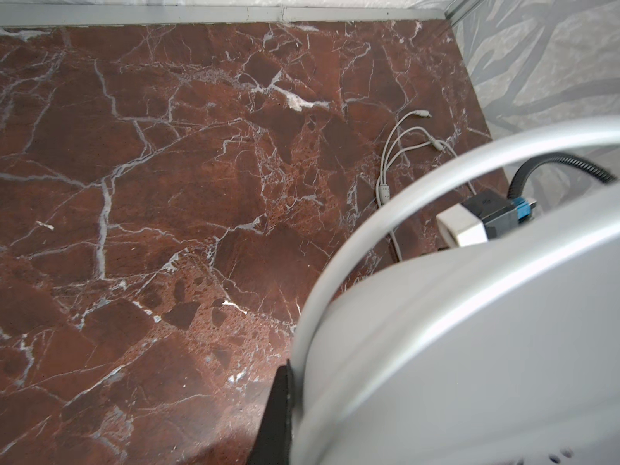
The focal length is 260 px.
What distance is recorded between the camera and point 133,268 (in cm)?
22.6

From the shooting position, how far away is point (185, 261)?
0.25m

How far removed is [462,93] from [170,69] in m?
0.53

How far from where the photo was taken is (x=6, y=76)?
20.0 centimetres

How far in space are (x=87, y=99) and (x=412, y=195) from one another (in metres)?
0.30

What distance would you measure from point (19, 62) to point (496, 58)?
2.527 ft

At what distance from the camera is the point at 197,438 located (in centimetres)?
23.2

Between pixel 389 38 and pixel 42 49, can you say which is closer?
pixel 42 49

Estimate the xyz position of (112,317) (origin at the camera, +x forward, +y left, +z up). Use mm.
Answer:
(213, 169, -68)

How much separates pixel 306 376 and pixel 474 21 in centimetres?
76.8

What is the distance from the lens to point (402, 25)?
18.48 inches

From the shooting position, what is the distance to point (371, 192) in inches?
14.88

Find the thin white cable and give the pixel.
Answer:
(381,189)

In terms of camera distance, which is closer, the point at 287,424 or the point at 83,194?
the point at 287,424

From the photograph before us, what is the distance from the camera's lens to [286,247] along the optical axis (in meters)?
0.30

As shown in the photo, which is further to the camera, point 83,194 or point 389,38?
point 389,38

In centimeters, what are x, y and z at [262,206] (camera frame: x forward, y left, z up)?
(29.4, 5.5, 2.8)

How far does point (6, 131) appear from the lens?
0.20 m
